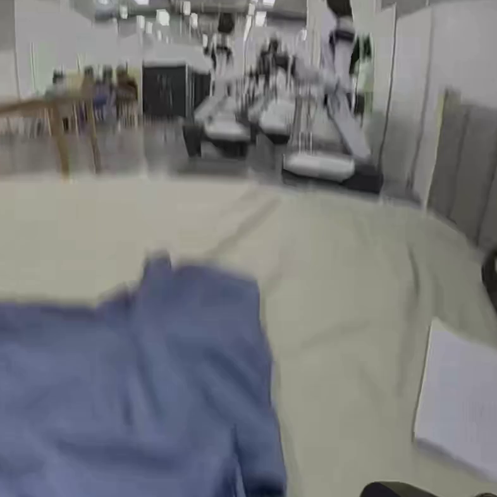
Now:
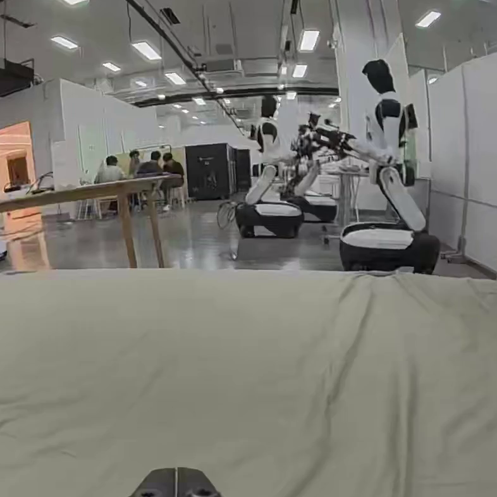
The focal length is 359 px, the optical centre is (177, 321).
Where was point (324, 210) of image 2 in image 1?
[276, 134]
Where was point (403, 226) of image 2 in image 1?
[346, 153]
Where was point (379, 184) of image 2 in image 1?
[327, 110]
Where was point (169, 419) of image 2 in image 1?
[29, 299]
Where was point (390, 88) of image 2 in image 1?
[347, 15]
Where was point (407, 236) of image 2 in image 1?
[349, 163]
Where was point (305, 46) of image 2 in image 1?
out of view
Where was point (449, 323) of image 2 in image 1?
[344, 234]
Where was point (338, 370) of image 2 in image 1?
[201, 263]
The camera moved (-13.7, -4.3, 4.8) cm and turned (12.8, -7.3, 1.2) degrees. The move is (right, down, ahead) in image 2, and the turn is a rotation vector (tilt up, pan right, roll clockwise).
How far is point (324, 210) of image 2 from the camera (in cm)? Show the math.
In image 1: (276, 134)
Lens distortion: too large to triangulate
Depth by eye ≈ 438.2 cm
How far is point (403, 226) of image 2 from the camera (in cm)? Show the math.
In image 1: (346, 153)
Lens distortion: too large to triangulate
Depth by eye ≈ 217.0 cm
